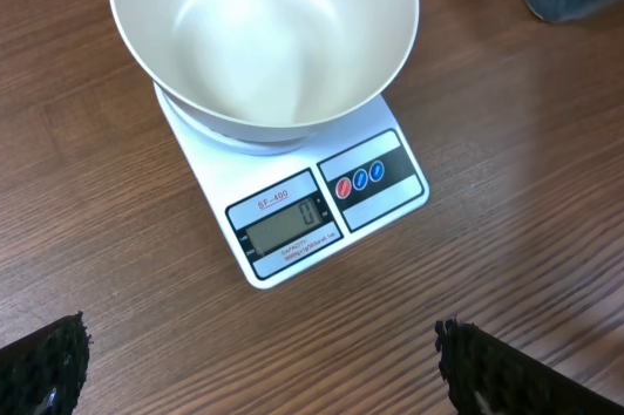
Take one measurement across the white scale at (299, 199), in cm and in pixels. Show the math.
Actual size ≈ 14.9 cm
Edges: (204, 190), (383, 100)
Apparent size = √((383 − 204)² + (190 − 100)²) = 200 px
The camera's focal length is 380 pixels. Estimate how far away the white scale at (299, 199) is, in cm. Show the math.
Distance from the camera = focal length × actual size ÷ apparent size = 380 × 14.9 ÷ 200 = 28.3 cm
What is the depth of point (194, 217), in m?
0.275
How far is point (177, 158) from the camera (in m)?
0.282
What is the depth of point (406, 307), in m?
0.281
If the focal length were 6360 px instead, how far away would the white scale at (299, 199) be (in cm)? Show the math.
Distance from the camera = focal length × actual size ÷ apparent size = 6360 × 14.9 ÷ 200 = 473.8 cm
